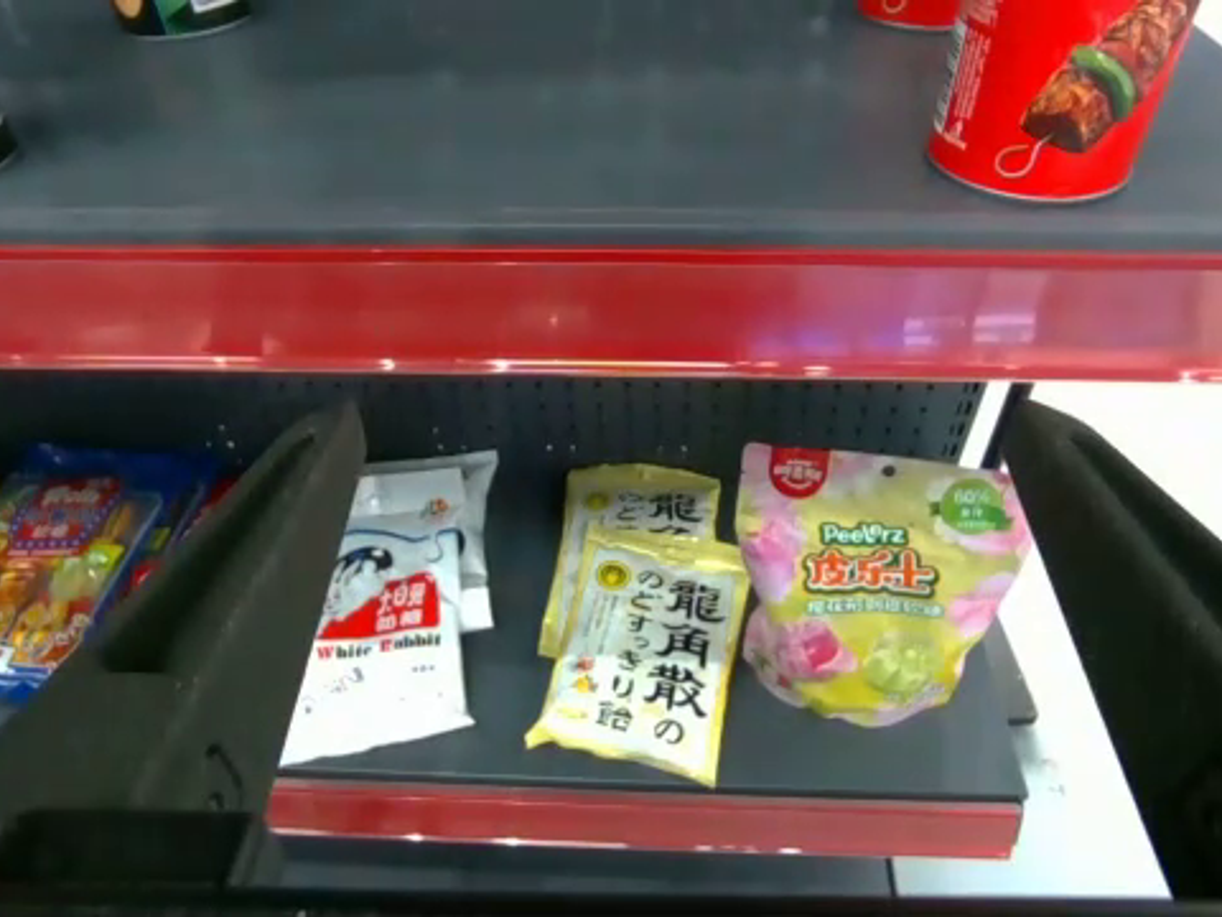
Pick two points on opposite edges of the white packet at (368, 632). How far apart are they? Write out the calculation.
True span ≈ 17.5 cm
Opposite edges: (361, 519), (376, 745)
Span in pixels = sqrt((376 - 361)^2 + (745 - 519)^2) = 226 px
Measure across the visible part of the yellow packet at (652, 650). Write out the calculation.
True span ≈ 12.1 cm
Opposite edges: (571, 633), (733, 668)
Span in pixels = sqrt((733 - 571)^2 + (668 - 633)^2) = 166 px
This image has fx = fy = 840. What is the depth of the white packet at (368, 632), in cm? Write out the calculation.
Depth = focal length * true span / span in pixels = 840 * 17.5 / 226 = 65.0 cm
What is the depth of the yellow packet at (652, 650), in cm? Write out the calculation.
Depth = focal length * true span / span in pixels = 840 * 12.1 / 166 = 61.2 cm
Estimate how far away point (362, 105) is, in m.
0.342
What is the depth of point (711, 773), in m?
0.567
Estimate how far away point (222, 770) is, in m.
0.083
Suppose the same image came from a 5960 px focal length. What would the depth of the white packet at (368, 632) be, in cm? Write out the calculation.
Depth = focal length * true span / span in pixels = 5960 * 17.5 / 226 = 461.5 cm
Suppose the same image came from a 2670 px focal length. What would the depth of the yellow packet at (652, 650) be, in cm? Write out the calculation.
Depth = focal length * true span / span in pixels = 2670 * 12.1 / 166 = 194.6 cm
